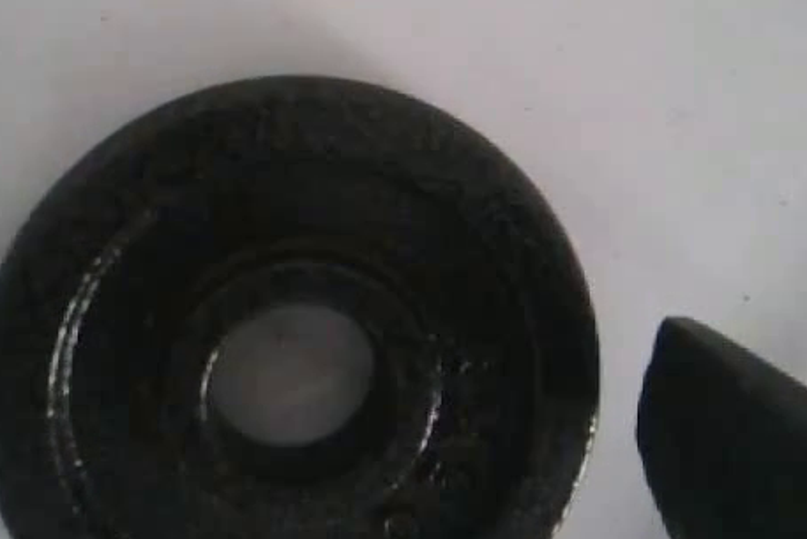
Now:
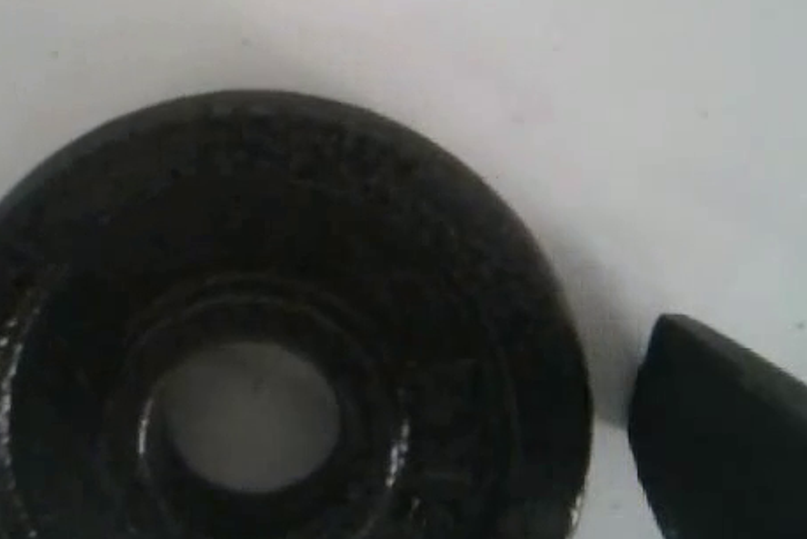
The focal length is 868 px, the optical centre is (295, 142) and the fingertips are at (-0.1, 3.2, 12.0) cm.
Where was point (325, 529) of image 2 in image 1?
[358, 481]
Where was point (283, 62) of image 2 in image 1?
[318, 45]
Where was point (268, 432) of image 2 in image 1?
[303, 391]
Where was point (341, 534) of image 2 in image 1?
[375, 486]
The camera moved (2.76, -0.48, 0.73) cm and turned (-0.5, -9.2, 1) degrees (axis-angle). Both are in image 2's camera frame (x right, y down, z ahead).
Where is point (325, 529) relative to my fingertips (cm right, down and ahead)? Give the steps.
Same point in image 1: (358, 481)
Lens distortion: small
Corrected for the turn = (358, 481) rotated by (0.5, 9.2, -1) degrees = (507, 478)
Disparity in x = 507 - 325 = 182 px
Pixels from centre = 507 - 295 = 212 px
Depth = (focal length × move right - pixels from centre × move ahead) / disparity = (868 × 2.76 - 212 × 0.73) / 182 = (2395.68 - 154.76) / 182 = 2240.92 / 182 = 12.3 cm
Right of the camera = (x - centre x) × depth / focal length = (325 - 295) × 12.3 / 868 = 0.4 cm
Down from the camera = (y - centre y) × depth / focal length = (529 - 142) × 12.3 / 868 = 5.5 cm
From the fingertips = (right, down, depth) - fingertips = (0.4, 5.5, 12.3) - (-0.1, 3.2, 12.0) = (0.5, 2.3, 0.3) cm
Between the fingers? no
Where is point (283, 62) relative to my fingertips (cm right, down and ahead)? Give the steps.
Same point in image 1: (318, 45)
Lens distortion: small
Corrected for the turn = (318, 45) rotated by (0.5, 9.2, -1) degrees = (458, 34)
Disparity in x = 458 - 283 = 175 px
Pixels from centre = 458 - 295 = 163 px
Depth = (focal length × move right - pixels from centre × move ahead) / disparity = (868 × 2.76 - 163 × 0.73) / 175 = (2395.68 - 118.99) / 175 = 2276.69 / 175 = 13.0 cm
Right of the camera = (x - centre x) × depth / focal length = (283 - 295) × 13.0 / 868 = -0.2 cm
Down from the camera = (y - centre y) × depth / focal length = (62 - 142) × 13.0 / 868 = -1.2 cm
From the fingertips = (right, down, depth) - fingertips = (-0.2, -1.2, 13.0) - (-0.1, 3.2, 12.0) = (-0.1, -4.4, 1.0) cm
Between the fingers? no
